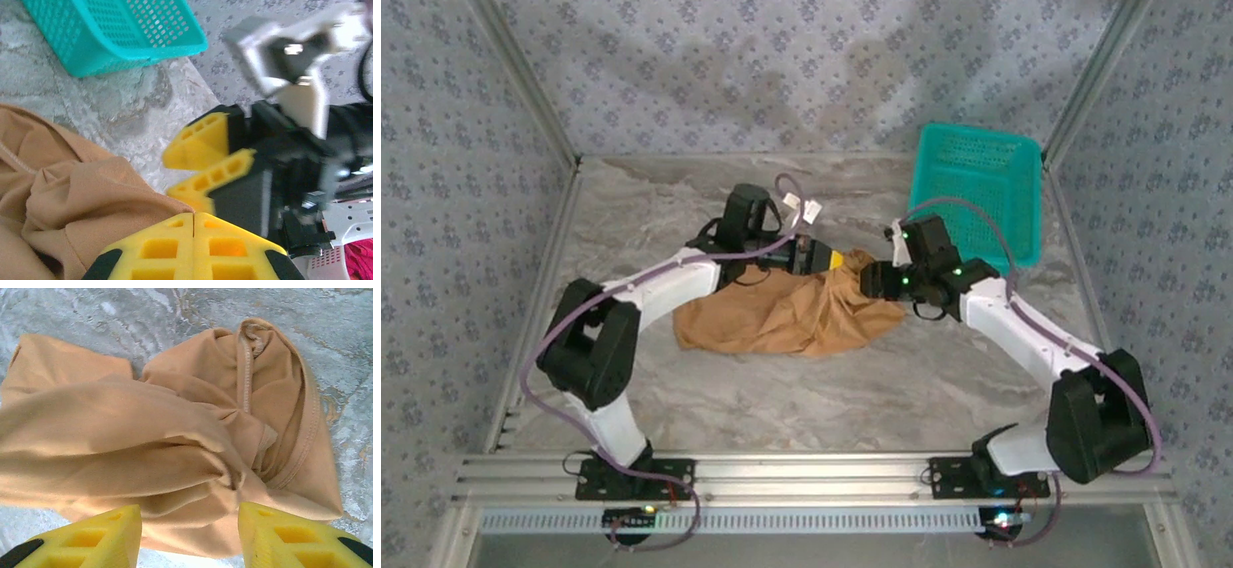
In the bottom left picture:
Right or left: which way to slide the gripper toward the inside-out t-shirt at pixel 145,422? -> left
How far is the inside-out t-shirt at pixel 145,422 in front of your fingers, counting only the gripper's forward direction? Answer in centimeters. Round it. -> approx. 3 cm
